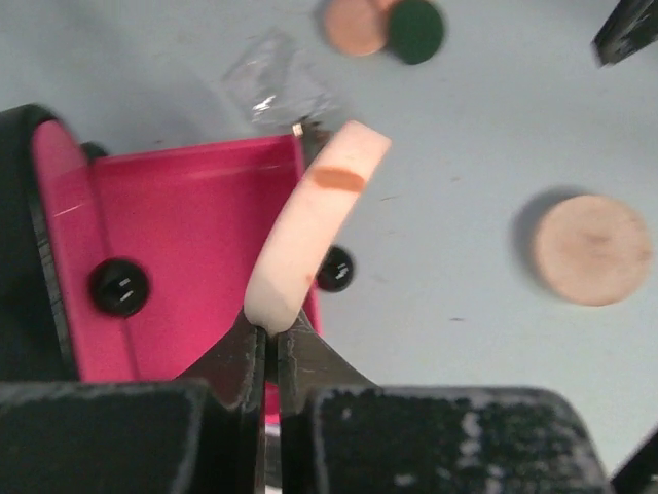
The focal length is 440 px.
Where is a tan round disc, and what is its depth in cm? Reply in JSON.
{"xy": [592, 244], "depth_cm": 34.6}
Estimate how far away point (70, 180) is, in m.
0.223
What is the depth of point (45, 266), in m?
0.189
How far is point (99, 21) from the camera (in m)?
0.389
